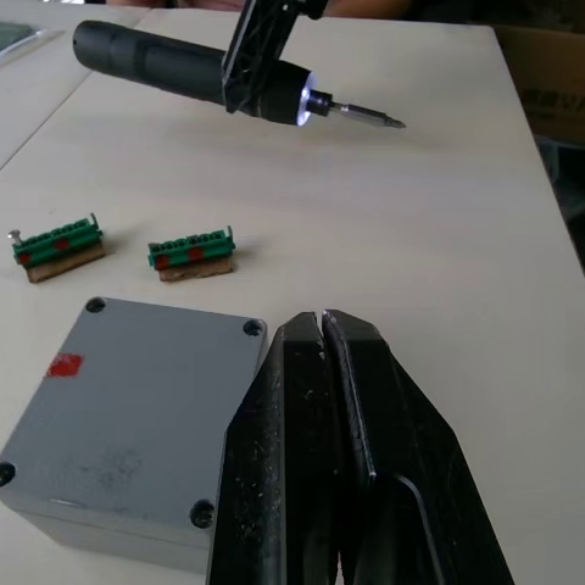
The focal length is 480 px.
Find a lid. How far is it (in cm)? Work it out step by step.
Position in the image: (132, 396)
Edge pixels: (94, 526), (156, 304)
Size in the image = √((156 - 94)² + (526 - 304)²) = 230 px
Real size ≈ 7.9 cm
Distance from the camera = focal length · real size / size in the image = 480 · 7.9 / 230 = 16.5 cm
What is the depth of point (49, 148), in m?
0.36
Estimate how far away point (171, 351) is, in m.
0.17
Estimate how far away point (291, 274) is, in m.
0.27
